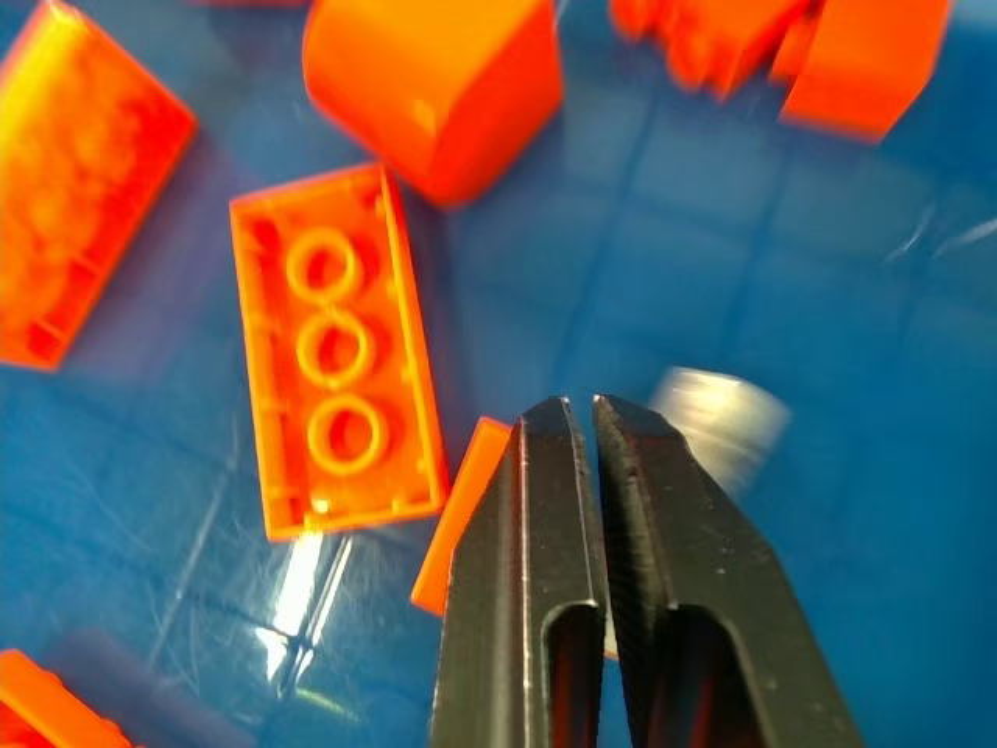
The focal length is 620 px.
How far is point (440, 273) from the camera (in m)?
0.125
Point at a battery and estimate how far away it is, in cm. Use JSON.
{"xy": [718, 418], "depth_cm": 11.4}
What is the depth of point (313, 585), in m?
0.119
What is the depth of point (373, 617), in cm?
11.7
